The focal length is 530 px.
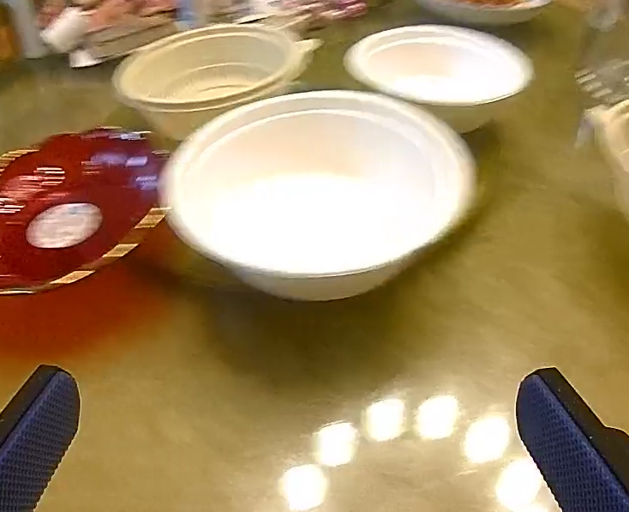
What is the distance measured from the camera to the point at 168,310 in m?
0.318

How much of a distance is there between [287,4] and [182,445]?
1.706ft

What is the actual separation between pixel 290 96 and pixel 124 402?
8.24 inches

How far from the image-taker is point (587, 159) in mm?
399

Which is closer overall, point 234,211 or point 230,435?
point 230,435

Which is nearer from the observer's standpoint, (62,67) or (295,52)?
(295,52)

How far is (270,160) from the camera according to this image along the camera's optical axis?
32.2cm

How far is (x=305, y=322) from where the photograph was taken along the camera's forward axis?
0.309 metres

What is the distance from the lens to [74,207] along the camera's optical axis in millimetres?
338

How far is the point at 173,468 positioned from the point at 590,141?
41.6 cm

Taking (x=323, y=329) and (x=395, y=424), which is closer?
(x=395, y=424)

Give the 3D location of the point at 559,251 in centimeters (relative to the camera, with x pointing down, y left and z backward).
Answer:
(-0.1, -16.7, -33.4)

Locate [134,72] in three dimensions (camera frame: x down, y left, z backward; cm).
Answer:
(-14.9, 14.8, -39.6)

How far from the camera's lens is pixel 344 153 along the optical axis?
0.325 metres

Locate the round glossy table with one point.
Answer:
(452, 314)

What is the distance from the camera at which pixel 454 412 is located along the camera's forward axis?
0.262m

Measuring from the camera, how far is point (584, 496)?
0.080m

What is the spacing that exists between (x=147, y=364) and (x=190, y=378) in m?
0.029
